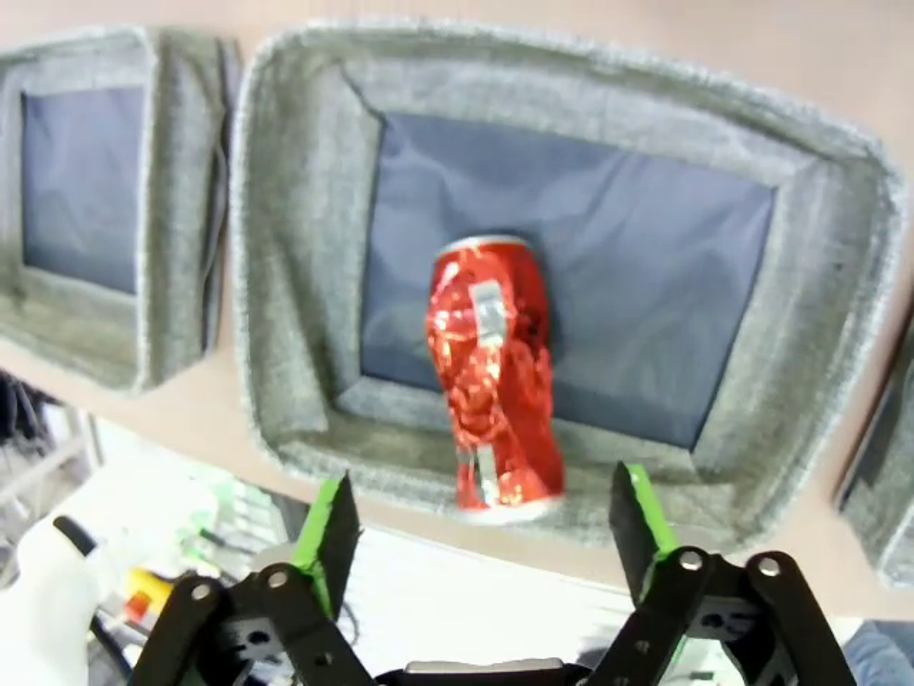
(1) I'm curious how wide the crushed red can seen at <487, 320> is. Report lengths in inches. A rough figure will do.
Solution: 2 inches
